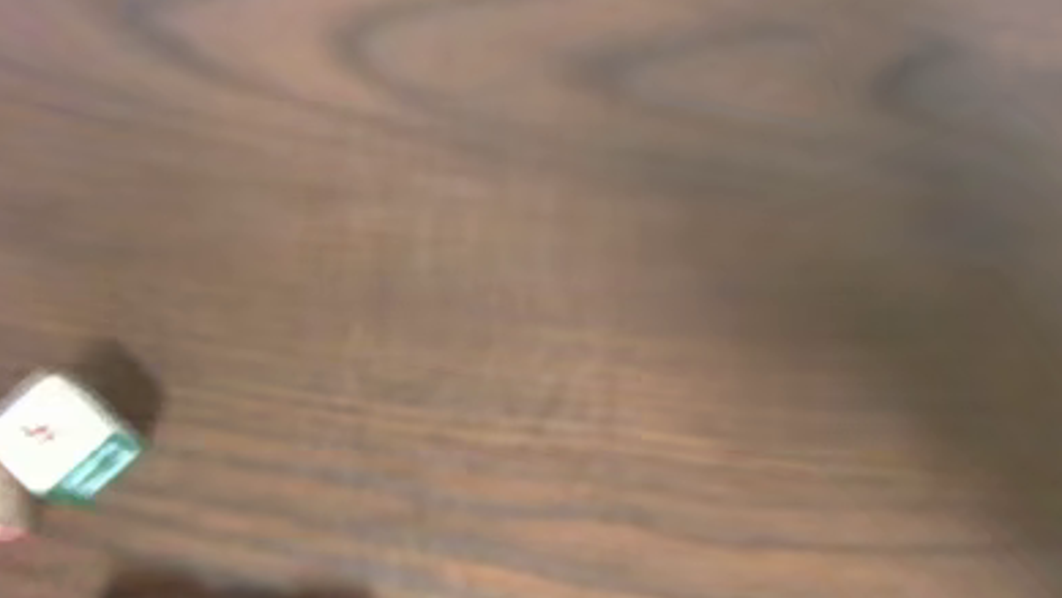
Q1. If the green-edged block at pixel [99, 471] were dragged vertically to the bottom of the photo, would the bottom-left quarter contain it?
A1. yes

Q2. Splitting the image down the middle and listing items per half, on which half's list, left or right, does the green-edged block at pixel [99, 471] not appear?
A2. right

